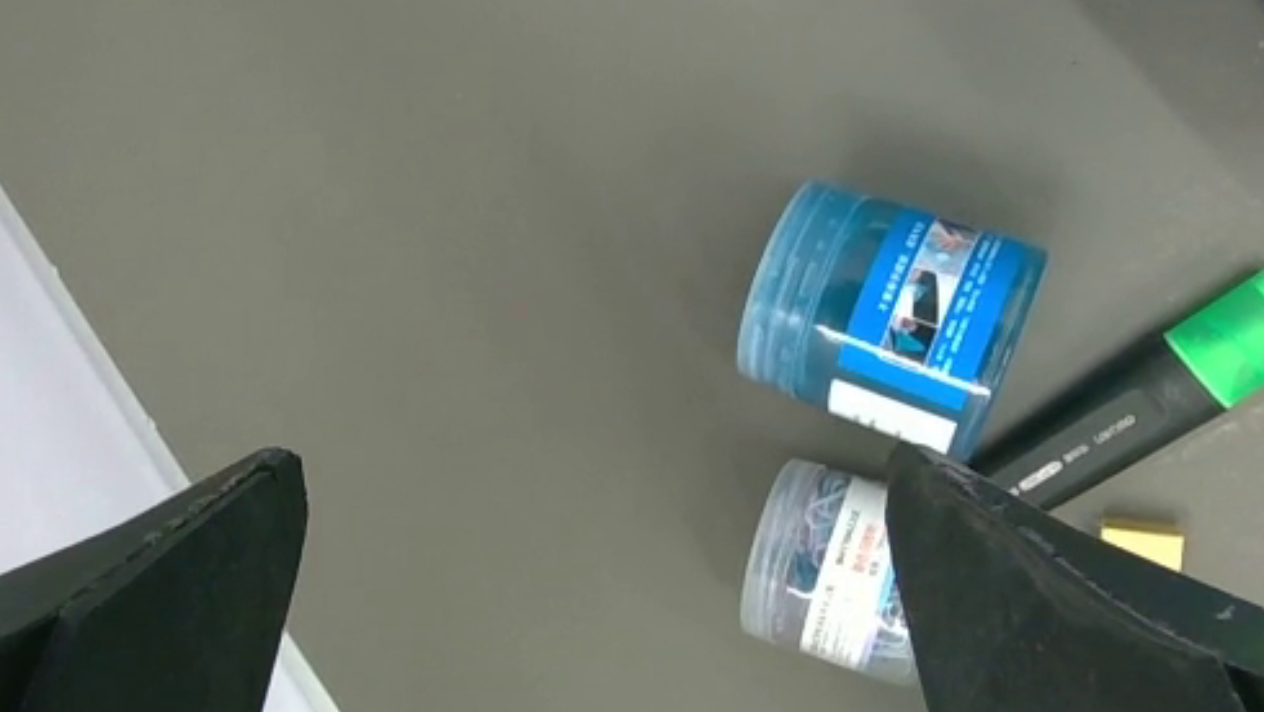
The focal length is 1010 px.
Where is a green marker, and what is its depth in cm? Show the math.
Position in the image: (1198, 367)
Opposite edges: (1124, 348), (1175, 438)
Apparent size = sqrt((1175 - 1124)^2 + (438 - 348)^2) = 103 px
Physical size: about 3.0 cm
Depth = focal length * physical size / apparent size = 1010 * 3.0 / 103 = 29.4 cm
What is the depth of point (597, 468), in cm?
39.1
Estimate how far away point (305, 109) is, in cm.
42.1
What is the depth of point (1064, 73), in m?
0.298
